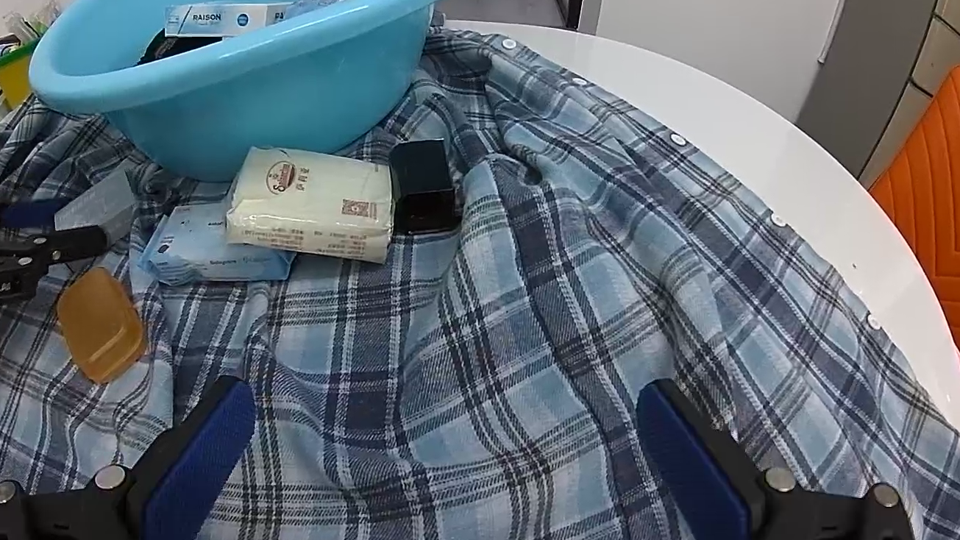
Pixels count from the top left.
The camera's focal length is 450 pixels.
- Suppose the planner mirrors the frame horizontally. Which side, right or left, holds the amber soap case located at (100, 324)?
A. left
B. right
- B
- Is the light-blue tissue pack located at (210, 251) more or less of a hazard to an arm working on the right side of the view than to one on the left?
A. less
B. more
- A
